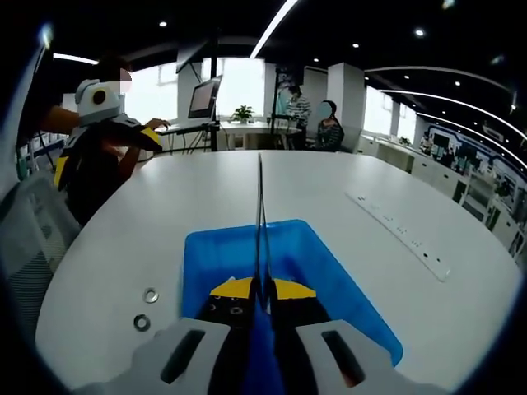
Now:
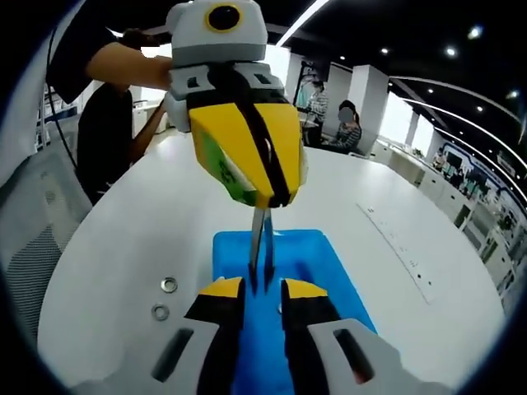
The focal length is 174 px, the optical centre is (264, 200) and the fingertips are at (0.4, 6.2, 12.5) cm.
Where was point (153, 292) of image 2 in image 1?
[135, 303]
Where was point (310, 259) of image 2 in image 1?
[295, 253]
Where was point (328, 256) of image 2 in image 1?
[315, 246]
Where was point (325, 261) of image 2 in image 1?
[312, 252]
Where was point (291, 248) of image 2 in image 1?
[276, 243]
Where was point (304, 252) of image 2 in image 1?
[288, 245]
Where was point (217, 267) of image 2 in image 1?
[191, 270]
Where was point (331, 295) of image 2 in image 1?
[321, 293]
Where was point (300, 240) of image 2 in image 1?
[284, 233]
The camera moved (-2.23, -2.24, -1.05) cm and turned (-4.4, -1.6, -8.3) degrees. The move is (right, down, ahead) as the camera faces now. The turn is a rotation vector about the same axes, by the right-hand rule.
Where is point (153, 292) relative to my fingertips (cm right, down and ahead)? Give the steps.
Same point in image 1: (135, 303)
Lens distortion: too large to triangulate
Depth by eye ≈ 14.0 cm
Right of the camera ≈ -12.1 cm
Down from the camera ≈ 9.9 cm
From the fingertips = (right, down, depth) - fingertips = (-12.1, 9.9, 14.0) - (0.4, 6.2, 12.5) = (-12.5, 3.7, 1.5) cm
Would closing now pinch that exact spot? no
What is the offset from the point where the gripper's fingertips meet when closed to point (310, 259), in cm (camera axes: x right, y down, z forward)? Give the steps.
Same point in image 1: (295, 253)
Lens distortion: small
With the camera's turn undone = (295, 253) rotated by (4.4, 1.6, 8.3) degrees = (292, 243)
Parallax in x = 292 - 310 = -18 px
Pixels from centre = 292 - 264 = 28 px
Depth = (focal length × move right - pixels from centre × move ahead) / parallax = (174 × (-2.23) - 28 × (-1.05)) / (-18) = (-388.02 - (-29.4)) / (-18) = -358.62 / (-18) = 19.9 cm
Right of the camera ≈ 5.5 cm
Down from the camera ≈ 7.2 cm
From the fingertips = (right, down, depth) - fingertips = (5.5, 7.2, 19.9) - (0.4, 6.2, 12.5) = (5.1, 1.0, 7.4) cm
Would closing now pinch that exact spot? no
